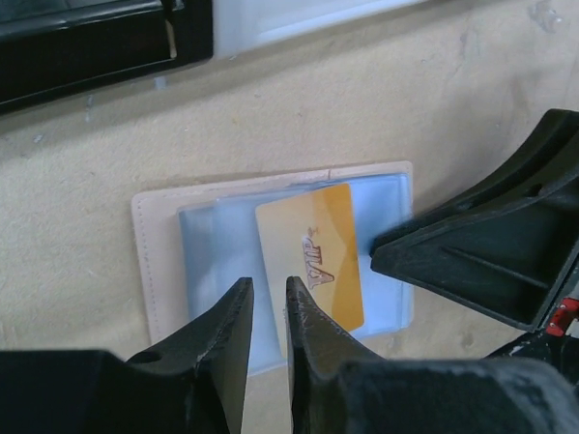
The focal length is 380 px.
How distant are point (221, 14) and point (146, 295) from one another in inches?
4.81

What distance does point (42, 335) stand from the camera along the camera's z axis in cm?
15.6

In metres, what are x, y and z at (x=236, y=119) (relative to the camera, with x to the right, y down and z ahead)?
(-0.025, -0.046, 0.179)

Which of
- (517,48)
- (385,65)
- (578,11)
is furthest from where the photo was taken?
(578,11)

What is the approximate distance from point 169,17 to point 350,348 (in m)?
0.113

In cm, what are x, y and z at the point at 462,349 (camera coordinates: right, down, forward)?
(13.1, 10.0, 28.1)

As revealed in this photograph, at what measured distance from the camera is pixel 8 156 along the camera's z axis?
143 millimetres

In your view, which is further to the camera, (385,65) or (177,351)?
(385,65)

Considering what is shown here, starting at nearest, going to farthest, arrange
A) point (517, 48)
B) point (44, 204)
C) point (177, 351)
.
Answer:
point (177, 351), point (44, 204), point (517, 48)

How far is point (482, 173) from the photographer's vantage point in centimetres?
26.1

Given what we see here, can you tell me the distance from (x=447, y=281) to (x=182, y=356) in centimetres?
15.5

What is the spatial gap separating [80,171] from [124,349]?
0.083m

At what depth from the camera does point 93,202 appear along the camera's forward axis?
158 mm

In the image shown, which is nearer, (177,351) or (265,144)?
(177,351)

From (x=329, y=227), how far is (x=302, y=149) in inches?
1.70

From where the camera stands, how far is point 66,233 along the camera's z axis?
6.11 inches

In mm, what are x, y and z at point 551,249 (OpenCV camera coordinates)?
(120, 15, 170)

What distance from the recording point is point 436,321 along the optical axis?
263 millimetres

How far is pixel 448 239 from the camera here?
0.605 ft

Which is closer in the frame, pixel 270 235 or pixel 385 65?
pixel 270 235

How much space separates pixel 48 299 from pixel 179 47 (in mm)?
115

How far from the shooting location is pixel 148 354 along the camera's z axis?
73 mm

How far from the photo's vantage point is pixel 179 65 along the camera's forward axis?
0.134 m
